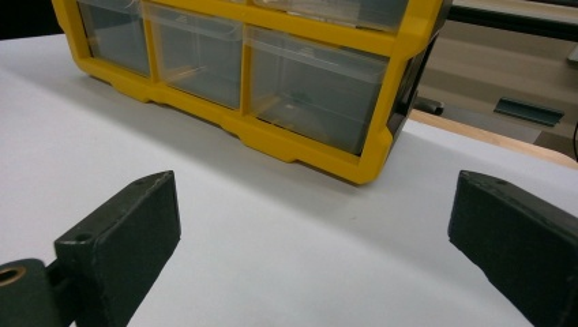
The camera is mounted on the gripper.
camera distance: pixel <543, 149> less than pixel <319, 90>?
No.

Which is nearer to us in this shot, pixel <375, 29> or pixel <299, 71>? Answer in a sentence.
Pixel <375, 29> sits closer.

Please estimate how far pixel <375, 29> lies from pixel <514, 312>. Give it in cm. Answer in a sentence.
My estimate is 18.9cm.

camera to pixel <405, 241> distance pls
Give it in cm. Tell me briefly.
20.4cm from the camera.

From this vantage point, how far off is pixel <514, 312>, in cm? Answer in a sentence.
The camera is 16.8cm from pixel <514, 312>.

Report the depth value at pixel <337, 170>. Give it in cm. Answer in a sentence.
Pixel <337, 170> sits about 24.2cm away.

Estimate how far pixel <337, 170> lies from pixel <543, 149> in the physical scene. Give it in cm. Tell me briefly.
34.5cm

